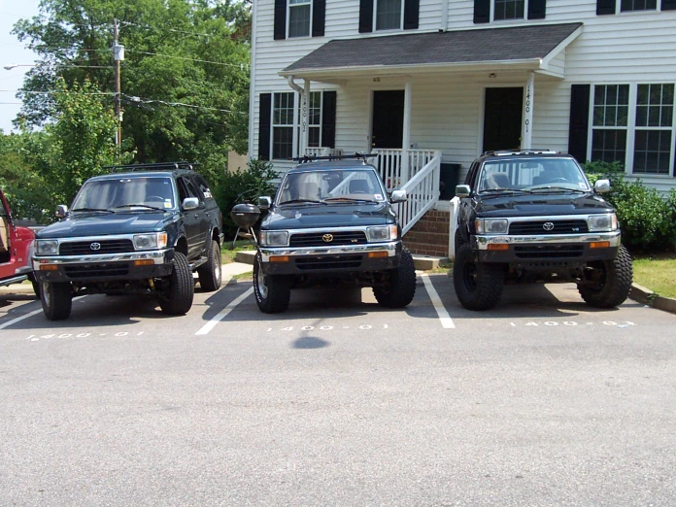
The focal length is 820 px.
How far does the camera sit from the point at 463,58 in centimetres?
1650

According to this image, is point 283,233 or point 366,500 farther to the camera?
point 283,233

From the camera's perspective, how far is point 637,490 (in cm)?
460

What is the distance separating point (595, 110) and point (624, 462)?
43.0ft

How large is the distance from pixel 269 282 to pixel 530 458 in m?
5.98

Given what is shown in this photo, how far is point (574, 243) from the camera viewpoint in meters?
9.87

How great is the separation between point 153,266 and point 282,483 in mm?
6009

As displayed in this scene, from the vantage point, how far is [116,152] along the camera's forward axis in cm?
2158

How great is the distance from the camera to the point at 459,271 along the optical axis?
35.7 ft

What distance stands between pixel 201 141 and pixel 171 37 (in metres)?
6.42

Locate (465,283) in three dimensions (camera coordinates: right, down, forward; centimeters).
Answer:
(169, 39, 1081)

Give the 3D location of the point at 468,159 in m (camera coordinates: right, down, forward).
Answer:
(2.99, -2.14, 18.65)

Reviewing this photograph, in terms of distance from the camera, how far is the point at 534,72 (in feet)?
52.7

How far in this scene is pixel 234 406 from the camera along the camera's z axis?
21.5ft

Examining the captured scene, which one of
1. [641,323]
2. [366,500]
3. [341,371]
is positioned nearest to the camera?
[366,500]

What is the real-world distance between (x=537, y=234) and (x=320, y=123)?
39.4ft

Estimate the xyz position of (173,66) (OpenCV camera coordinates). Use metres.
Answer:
(-9.45, -10.73, 47.02)

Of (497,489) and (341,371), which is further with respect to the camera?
(341,371)

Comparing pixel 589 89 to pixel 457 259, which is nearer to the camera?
pixel 457 259

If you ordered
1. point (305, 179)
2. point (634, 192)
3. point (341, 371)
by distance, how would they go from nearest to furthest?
point (341, 371)
point (305, 179)
point (634, 192)

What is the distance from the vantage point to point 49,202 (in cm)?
3017

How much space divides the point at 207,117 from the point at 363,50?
105ft

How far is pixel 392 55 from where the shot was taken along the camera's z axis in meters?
18.1
